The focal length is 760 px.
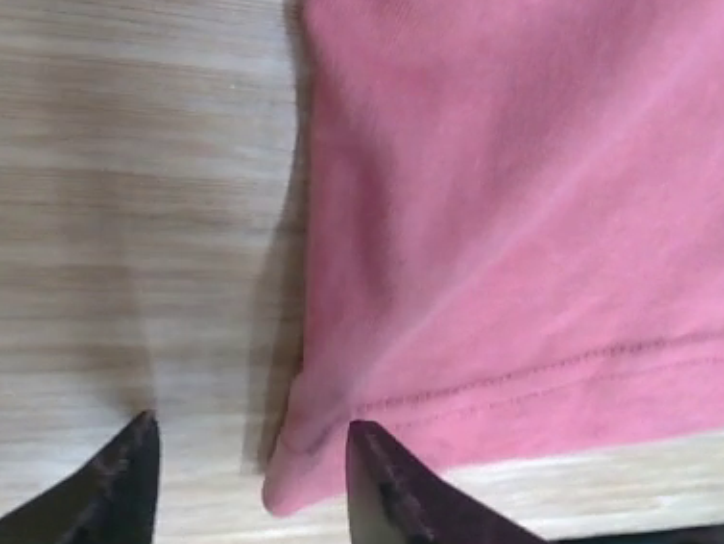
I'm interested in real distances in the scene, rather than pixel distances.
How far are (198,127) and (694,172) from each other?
0.103m

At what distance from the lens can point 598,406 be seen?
188 mm

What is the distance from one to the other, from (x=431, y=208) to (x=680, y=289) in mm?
70

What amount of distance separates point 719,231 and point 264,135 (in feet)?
0.350

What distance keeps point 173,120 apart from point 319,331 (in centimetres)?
4.9

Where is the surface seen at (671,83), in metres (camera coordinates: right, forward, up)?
(0.058, 0.153, 0.035)

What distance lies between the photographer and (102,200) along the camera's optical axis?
0.123 m

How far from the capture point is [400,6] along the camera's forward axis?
0.415ft

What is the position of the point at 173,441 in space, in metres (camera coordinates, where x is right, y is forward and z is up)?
(-0.039, 0.150, -0.035)

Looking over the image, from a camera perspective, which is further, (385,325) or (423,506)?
(385,325)

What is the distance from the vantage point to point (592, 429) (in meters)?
0.192

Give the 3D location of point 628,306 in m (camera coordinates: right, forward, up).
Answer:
(0.059, 0.177, -0.008)

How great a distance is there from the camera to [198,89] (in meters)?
0.121

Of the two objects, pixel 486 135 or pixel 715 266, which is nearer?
pixel 486 135

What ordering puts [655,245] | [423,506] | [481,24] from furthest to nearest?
1. [655,245]
2. [481,24]
3. [423,506]

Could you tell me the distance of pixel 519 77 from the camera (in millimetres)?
140

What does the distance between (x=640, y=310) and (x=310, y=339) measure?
79mm

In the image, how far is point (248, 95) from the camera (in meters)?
0.124

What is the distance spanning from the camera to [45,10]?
0.353ft

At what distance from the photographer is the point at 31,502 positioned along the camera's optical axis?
0.095m

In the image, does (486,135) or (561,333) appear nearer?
(486,135)

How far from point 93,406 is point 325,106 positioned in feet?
0.233

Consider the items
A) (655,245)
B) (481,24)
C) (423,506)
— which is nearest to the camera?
(423,506)
